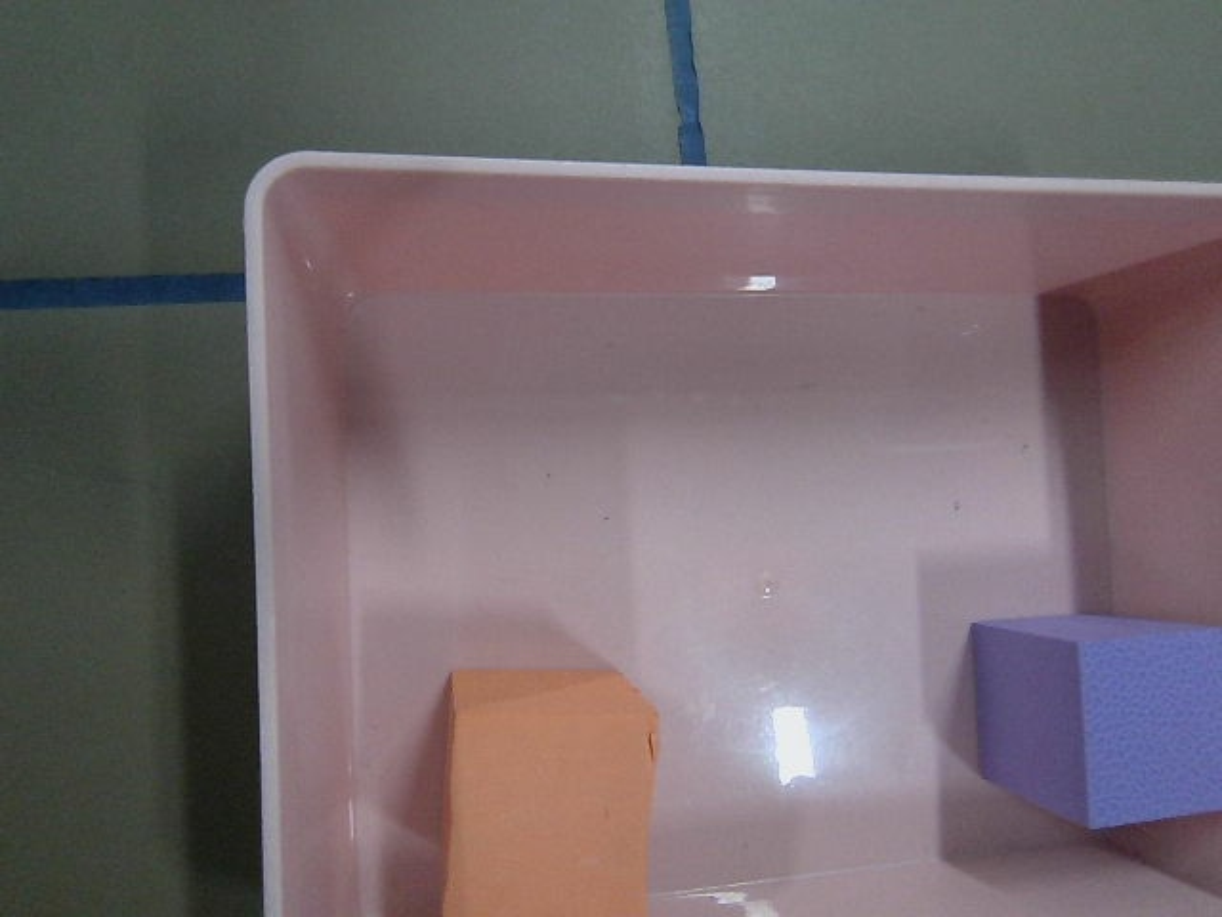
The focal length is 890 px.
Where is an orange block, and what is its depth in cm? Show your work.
Position in the image: (554, 749)
Edge pixels: (448, 792), (652, 796)
Apparent span = √((652 − 448)² + (796 − 792)²) = 204 px
True span ≈ 6.0 cm
Distance = focal length × true span / apparent span = 890 × 6.0 / 204 = 26.2 cm
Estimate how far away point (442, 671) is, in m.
0.310
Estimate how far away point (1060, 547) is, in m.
0.360
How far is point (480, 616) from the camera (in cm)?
31.4
